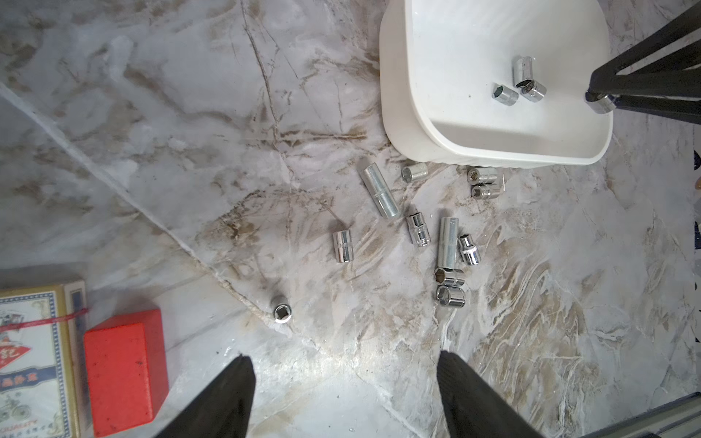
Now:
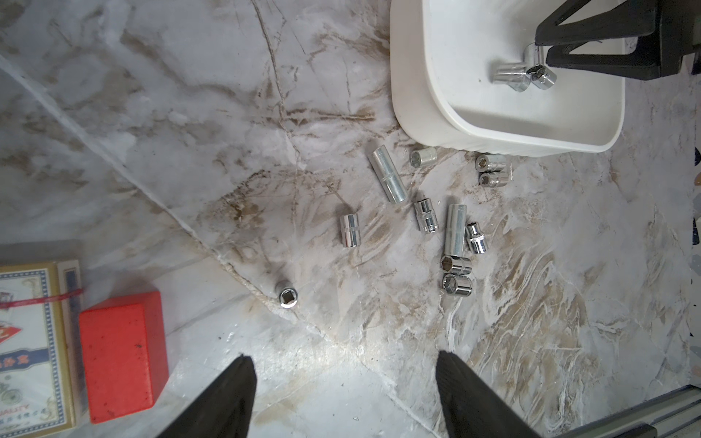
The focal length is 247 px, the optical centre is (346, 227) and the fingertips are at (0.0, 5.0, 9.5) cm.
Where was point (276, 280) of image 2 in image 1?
[271, 295]
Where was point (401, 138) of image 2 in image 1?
[392, 154]
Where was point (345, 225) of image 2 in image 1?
[338, 241]
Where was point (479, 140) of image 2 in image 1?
[466, 157]
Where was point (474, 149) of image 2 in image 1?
[465, 163]
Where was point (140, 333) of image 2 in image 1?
[140, 351]
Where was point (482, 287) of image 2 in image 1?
[477, 297]
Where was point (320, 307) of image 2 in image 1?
[314, 320]
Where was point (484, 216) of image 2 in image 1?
[477, 227]
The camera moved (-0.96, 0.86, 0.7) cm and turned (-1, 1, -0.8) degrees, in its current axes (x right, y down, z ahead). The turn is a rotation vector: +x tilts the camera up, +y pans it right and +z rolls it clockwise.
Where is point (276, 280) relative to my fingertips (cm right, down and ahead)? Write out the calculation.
Same point in image 1: (271, 295)
Lens distortion: small
Corrected for the turn = (271, 295) rotated by (1, -1, 0.8) degrees = (266, 290)
Disparity in x = 266 - 276 = -10 px
Pixels from centre = 266 - 346 = -80 px
Depth = (focal length * move right - pixels from centre * move ahead) / disparity = (247 * (-0.96) - (-80) * 0.7) / (-10) = (-237.12 - (-56)) / (-10) = -181.12 / (-10) = 18.1 cm
Right of the camera ≈ -5.2 cm
Down from the camera ≈ 3.6 cm
Offset = (right, down, depth) - fingertips = (-5.2, 3.6, 18.1) - (0.0, 5.0, 9.5) = (-5.2, -1.4, 8.6) cm
Between the fingers? no
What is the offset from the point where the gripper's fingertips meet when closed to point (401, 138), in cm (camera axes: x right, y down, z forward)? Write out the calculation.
Same point in image 1: (392, 154)
Lens distortion: small
Corrected for the turn = (392, 154) rotated by (1, -1, 0.8) degrees = (389, 150)
Disparity in x = 389 - 401 = -12 px
Pixels from centre = 389 - 346 = 43 px
Depth = (focal length * move right - pixels from centre * move ahead) / disparity = (247 * (-0.96) - 43 * 0.7) / (-12) = (-237.12 - 30.1) / (-12) = -267.22 / (-12) = 22.3 cm
Right of the camera ≈ 4.9 cm
Down from the camera ≈ -7.5 cm
Offset = (right, down, depth) - fingertips = (4.9, -7.5, 22.3) - (0.0, 5.0, 9.5) = (4.9, -12.5, 12.8) cm
Between the fingers? no
